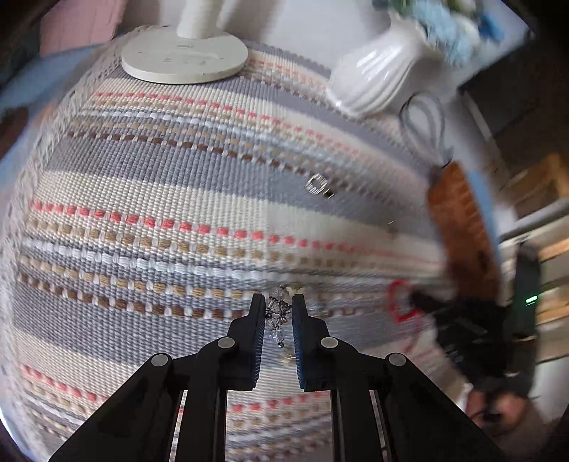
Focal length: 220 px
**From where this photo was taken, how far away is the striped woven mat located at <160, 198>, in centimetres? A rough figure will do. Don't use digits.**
fourteen centimetres

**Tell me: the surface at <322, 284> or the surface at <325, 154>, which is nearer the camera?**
the surface at <322, 284>

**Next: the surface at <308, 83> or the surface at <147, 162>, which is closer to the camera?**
the surface at <147, 162>

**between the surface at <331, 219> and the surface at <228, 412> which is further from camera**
the surface at <331, 219>

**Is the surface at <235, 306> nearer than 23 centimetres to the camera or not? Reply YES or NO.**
YES

